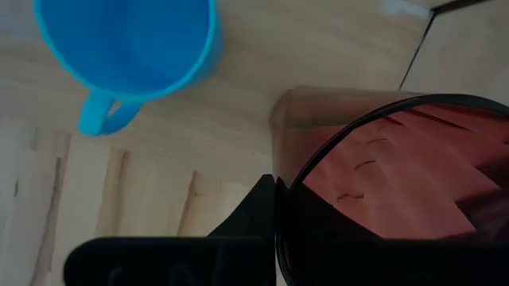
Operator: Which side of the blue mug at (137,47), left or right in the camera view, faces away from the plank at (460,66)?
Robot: left
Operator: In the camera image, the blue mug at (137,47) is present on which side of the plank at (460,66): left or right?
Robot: left
